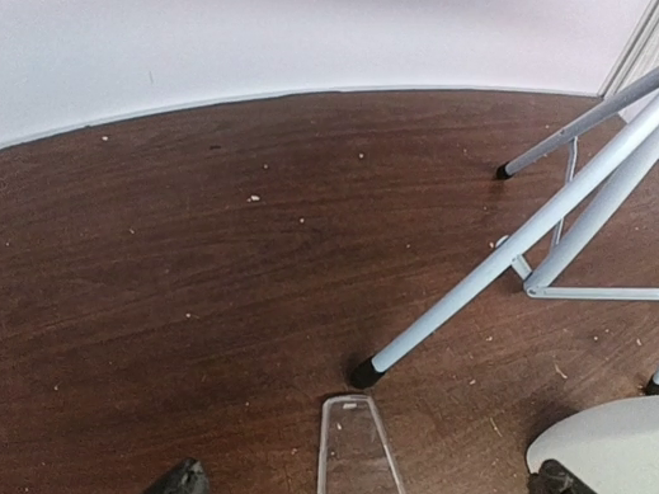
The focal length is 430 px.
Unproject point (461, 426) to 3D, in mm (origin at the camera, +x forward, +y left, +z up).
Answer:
(313, -105, -144)

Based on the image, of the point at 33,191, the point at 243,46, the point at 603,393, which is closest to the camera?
the point at 603,393

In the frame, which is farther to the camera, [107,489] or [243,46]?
[243,46]

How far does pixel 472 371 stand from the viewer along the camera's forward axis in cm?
34.3

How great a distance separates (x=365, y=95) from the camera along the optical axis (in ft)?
1.87

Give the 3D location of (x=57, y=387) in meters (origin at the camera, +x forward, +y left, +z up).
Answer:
(0.288, 0.223, -0.110)

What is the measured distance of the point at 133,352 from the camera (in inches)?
12.49

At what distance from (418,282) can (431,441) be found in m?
0.15

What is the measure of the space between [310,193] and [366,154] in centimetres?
9.5

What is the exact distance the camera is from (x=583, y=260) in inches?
17.33

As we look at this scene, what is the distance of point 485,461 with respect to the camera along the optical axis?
295 millimetres

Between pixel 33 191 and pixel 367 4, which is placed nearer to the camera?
pixel 33 191

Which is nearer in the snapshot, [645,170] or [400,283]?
[645,170]

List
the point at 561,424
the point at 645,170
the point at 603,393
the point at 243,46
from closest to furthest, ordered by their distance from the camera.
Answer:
the point at 645,170
the point at 561,424
the point at 603,393
the point at 243,46

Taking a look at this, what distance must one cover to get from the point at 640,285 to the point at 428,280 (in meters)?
0.29

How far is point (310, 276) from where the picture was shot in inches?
15.06

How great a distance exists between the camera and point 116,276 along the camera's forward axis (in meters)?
0.36

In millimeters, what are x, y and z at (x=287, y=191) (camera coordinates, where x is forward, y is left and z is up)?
(442, 44, 58)

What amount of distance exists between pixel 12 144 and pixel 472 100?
0.67m

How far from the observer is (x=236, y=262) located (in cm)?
38.2

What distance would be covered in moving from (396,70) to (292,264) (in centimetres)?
37.1

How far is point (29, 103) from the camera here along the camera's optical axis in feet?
1.44

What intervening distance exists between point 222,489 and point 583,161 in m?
0.63
